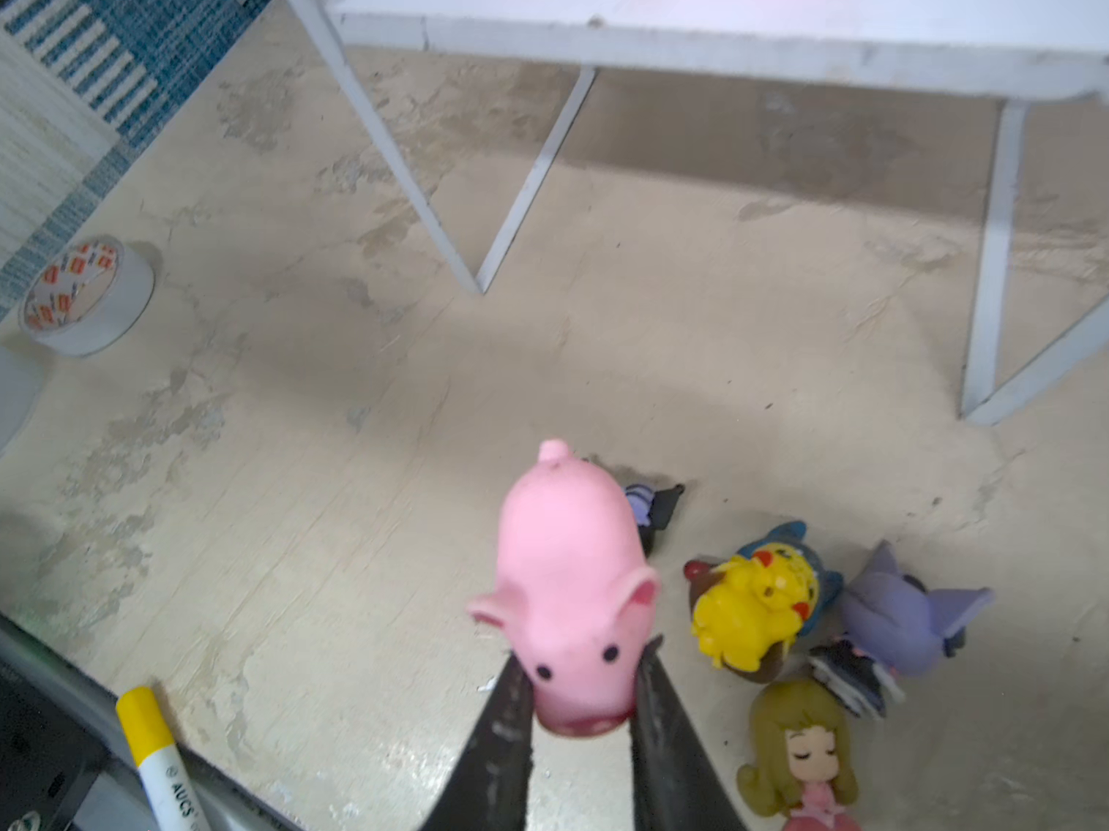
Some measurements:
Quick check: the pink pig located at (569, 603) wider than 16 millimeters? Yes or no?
yes

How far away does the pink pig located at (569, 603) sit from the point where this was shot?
8.2 centimeters

